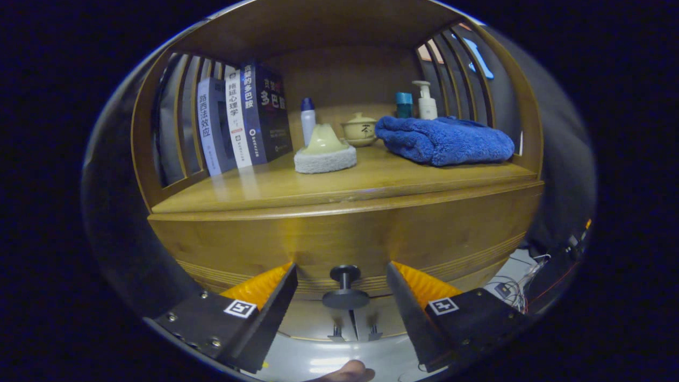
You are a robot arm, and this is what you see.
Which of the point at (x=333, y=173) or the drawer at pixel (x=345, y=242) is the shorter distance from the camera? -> The drawer at pixel (x=345, y=242).
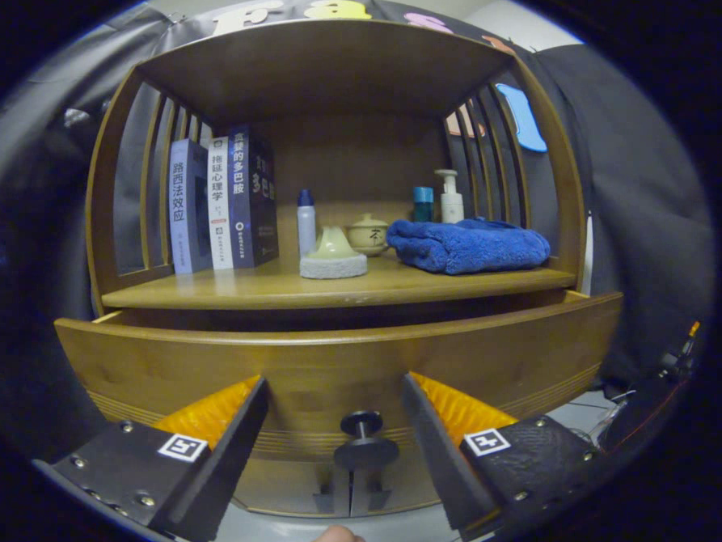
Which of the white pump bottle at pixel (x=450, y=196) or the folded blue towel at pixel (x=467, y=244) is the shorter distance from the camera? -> The folded blue towel.
